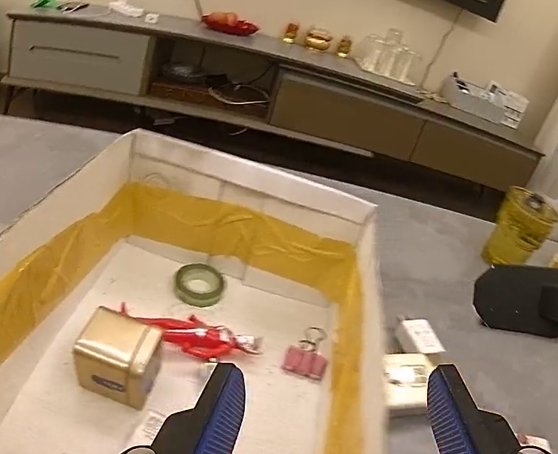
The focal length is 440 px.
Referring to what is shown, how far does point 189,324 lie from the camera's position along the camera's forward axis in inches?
13.51

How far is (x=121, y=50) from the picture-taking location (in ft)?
4.779

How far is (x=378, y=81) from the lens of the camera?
5.161 ft

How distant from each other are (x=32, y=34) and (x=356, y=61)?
134.9 centimetres

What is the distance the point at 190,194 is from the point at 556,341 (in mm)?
477

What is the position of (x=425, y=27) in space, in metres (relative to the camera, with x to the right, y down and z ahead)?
(0.624, -0.901, 1.727)

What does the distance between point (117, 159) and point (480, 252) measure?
20.52 inches

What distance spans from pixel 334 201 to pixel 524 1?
6.395 feet

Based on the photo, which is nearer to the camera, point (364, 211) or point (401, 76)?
point (364, 211)

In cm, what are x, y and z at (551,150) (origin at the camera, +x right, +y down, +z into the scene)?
(121.0, -37.1, 167.7)

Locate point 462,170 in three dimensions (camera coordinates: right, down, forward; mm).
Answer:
(760, -246, 1711)

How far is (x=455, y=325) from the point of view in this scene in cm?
45.2

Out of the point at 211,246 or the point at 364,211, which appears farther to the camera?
the point at 211,246

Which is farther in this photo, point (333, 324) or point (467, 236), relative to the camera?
point (467, 236)

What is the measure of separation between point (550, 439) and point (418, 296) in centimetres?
22.3

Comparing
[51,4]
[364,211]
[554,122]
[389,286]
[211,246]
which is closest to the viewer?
[364,211]

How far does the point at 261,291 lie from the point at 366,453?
24.9 centimetres

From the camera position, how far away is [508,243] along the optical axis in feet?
1.835

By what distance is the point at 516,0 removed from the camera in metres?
1.615

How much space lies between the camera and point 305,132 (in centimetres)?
163.3

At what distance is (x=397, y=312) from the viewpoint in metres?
0.447

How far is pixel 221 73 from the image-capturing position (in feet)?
6.035

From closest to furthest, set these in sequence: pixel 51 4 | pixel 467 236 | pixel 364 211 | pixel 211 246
pixel 364 211 → pixel 211 246 → pixel 467 236 → pixel 51 4
